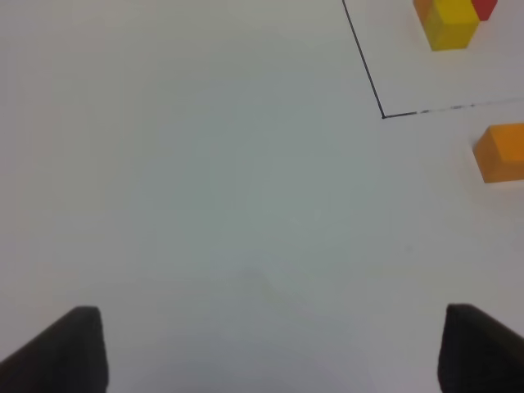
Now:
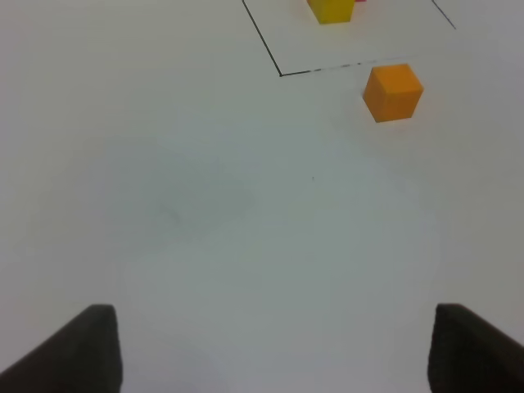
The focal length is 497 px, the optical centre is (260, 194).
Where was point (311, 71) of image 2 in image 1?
[418, 113]
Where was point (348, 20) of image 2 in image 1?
[465, 46]
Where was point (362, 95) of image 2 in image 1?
[472, 147]
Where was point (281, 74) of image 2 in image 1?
[383, 116]
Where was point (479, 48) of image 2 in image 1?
out of view
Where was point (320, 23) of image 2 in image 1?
[433, 49]
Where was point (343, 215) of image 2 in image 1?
[438, 296]
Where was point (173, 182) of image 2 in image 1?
[265, 241]
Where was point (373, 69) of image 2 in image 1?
[490, 127]
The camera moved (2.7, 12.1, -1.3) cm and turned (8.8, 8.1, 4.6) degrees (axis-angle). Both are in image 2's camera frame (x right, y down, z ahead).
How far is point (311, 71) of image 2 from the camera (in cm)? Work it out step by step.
Match in image 1: (418, 113)
Lens distortion: small
Corrected for the turn = (418, 113) rotated by (-8.8, -8.1, -4.6) degrees = (338, 182)
Parallax in y = 182 - 71 = 111 px
Pixels from centre = 182 - 194 = -12 px
Depth = (focal length · move down - pixels from centre · move ahead) / parallax = (497 · 12.1 - (-12) · (-1.3)) / 111 = (6013.7 - 15.6) / 111 = 5998.1 / 111 = 54.0 cm
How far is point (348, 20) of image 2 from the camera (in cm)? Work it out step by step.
Match in image 1: (465, 46)
Lens distortion: small
Corrected for the turn = (465, 46) rotated by (-8.8, -8.1, -4.6) degrees = (373, 119)
Parallax in y = 119 - 20 = 99 px
Pixels from centre = 119 - 194 = -75 px
Depth = (focal length · move down - pixels from centre · move ahead) / parallax = (497 · 12.1 - (-75) · (-1.3)) / 99 = (6013.7 - 97.5) / 99 = 5916.2 / 99 = 59.8 cm
